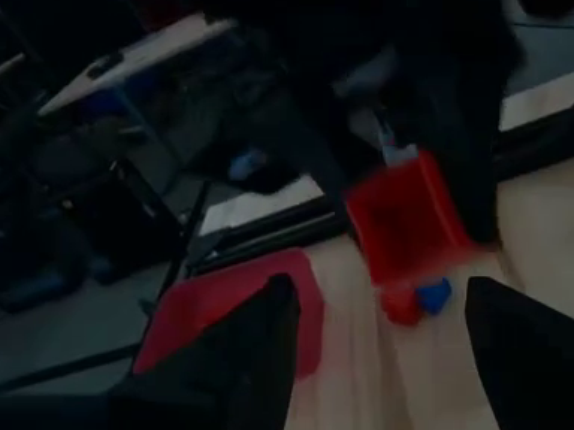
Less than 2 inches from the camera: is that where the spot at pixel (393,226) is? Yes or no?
No
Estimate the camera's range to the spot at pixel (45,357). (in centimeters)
Its depth is about 241.8 centimeters.
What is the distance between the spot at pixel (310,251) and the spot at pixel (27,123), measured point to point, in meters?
Just about 3.241 meters.
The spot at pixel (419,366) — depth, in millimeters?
421 millimeters from the camera.
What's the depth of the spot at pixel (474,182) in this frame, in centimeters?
Maybe 13.5 centimeters.
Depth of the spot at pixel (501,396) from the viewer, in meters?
Depth: 0.090 meters.
